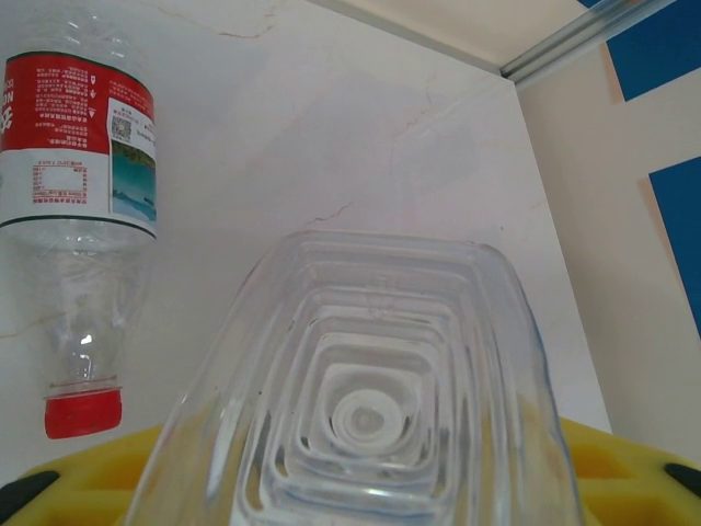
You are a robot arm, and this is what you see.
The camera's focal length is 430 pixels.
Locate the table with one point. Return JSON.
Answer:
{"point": [362, 143]}
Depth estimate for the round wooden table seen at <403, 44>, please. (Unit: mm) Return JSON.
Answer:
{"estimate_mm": null}
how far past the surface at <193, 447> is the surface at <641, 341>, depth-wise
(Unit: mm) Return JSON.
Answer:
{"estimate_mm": 555}
